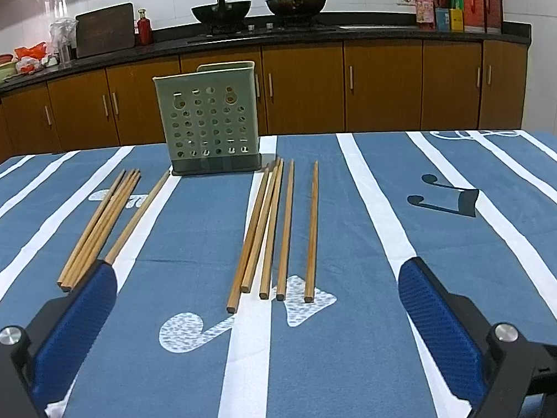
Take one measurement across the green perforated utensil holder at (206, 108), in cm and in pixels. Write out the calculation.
Actual span ≈ 13.1 cm
Edge pixels: (162, 122), (256, 114)
Span in the image = √((256 - 162)² + (122 - 114)²) = 94 px
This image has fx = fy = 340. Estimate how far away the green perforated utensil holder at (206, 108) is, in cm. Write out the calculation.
Distance from the camera = focal length · actual span / span in the image = 340 · 13.1 / 94 = 47.4 cm
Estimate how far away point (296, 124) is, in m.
1.651
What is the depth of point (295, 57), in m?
1.517
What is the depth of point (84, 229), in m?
0.366
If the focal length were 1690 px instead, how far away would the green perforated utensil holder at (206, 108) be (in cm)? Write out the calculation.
Distance from the camera = focal length · actual span / span in the image = 1690 · 13.1 / 94 = 235.5 cm
